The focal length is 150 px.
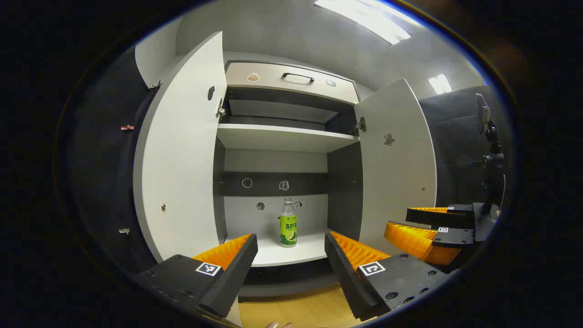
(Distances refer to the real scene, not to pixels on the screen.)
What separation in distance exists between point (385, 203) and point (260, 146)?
51.4cm

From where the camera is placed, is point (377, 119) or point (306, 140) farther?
point (306, 140)

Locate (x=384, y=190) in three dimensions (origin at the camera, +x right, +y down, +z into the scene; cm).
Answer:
(27.8, 8.2, 36.7)

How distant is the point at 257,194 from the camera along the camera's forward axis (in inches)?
24.12

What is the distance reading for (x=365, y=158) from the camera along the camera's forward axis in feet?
1.49

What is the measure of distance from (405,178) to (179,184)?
1.577 ft

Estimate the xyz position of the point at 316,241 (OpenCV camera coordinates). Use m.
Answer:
(0.108, 0.360, 0.536)

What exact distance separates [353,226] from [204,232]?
1.657 ft

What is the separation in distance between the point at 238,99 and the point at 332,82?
0.37 meters

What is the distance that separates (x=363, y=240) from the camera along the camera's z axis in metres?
0.41

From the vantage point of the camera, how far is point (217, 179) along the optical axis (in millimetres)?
453

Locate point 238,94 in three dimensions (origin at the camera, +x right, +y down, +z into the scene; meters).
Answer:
(-0.187, -0.287, 0.435)

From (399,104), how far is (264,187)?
0.62 m

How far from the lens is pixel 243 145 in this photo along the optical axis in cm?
56.5

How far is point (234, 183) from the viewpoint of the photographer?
0.59 meters

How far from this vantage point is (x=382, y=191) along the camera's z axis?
0.37 m

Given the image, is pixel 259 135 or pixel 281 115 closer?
pixel 259 135

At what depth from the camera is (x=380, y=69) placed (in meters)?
1.06

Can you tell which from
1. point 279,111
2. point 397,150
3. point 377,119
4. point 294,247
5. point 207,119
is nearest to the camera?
point 207,119

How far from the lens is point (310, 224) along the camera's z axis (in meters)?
0.67

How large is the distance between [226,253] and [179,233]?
0.340 feet

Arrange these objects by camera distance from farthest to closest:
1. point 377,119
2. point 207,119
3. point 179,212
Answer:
point 377,119 → point 207,119 → point 179,212
